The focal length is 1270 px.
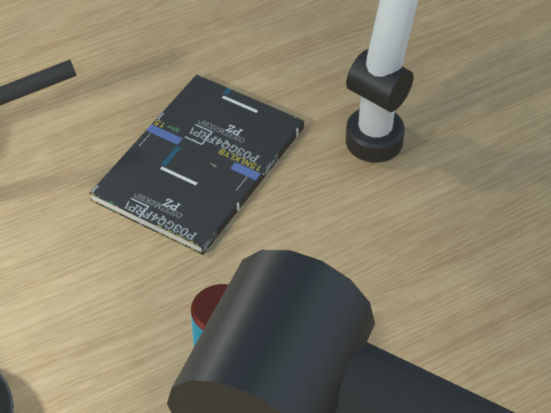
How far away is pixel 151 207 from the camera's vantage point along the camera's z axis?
1583 millimetres

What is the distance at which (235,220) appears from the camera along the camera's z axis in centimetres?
158.8

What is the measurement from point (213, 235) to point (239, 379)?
0.850m

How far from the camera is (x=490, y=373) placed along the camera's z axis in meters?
1.446

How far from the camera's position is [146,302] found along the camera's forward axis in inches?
59.38

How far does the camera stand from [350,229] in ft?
5.184

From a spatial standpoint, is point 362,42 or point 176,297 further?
point 362,42

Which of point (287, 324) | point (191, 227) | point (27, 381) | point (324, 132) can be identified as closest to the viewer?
point (287, 324)

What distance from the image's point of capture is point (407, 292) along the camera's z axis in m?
1.518

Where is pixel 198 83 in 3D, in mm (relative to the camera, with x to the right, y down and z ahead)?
(-104, -166, 1722)

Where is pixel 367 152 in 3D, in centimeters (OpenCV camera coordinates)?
(11.8, -6.9, 163.4)

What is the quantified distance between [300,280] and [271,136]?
91.6 cm

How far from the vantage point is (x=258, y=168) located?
1625 mm

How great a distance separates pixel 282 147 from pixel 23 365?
17.33 inches

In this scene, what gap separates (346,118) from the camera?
5.582ft

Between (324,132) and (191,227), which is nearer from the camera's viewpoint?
(191,227)

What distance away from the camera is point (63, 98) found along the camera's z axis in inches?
67.85

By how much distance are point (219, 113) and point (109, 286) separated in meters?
0.301

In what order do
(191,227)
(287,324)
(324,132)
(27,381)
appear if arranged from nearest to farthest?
(287,324)
(27,381)
(191,227)
(324,132)

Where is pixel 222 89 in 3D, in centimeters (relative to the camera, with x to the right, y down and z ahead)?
(-7.1, -15.9, 171.6)

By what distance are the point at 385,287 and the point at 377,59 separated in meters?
0.276

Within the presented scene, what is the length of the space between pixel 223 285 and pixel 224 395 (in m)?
0.657

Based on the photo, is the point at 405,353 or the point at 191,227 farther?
the point at 191,227
